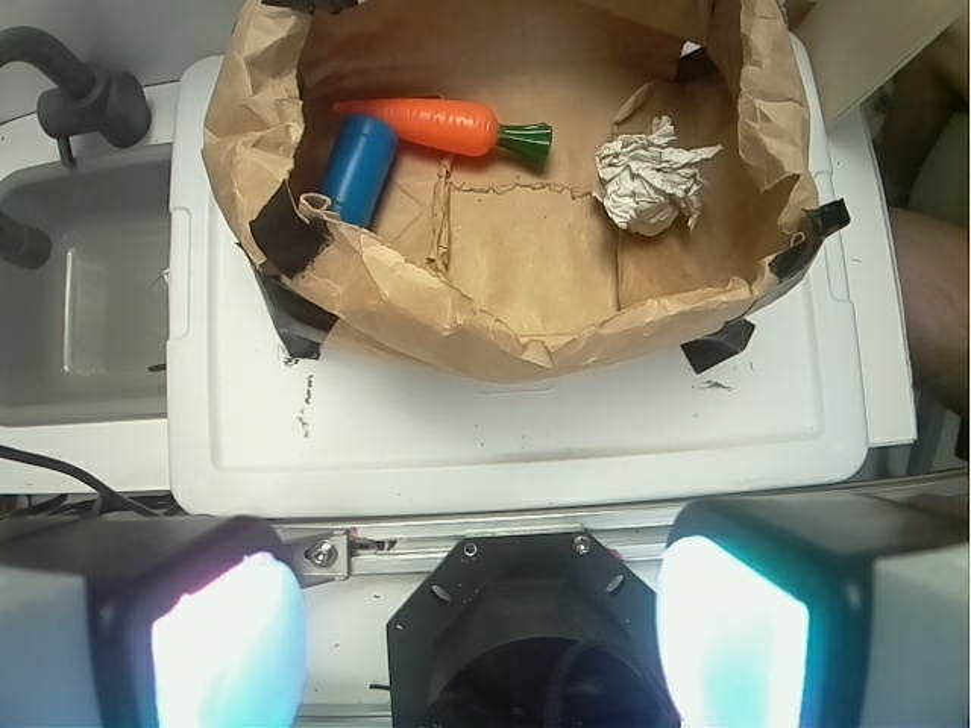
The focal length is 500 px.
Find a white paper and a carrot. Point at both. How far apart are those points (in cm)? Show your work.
White paper: pixel (648, 181), depth ~ 24.6 cm
Carrot: pixel (460, 128), depth ~ 27.8 cm
Difference in the image plane ~ 10.3 cm
Depth difference = 27.8 - 24.6 = 3.2 cm
Straight-line distance = sqrt(difference in the image plane**2 + depth difference**2) = sqrt(10.3**2 + 3.2**2) = 10.8 cm
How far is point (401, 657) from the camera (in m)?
0.253
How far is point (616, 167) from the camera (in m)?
0.258
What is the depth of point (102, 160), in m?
0.331
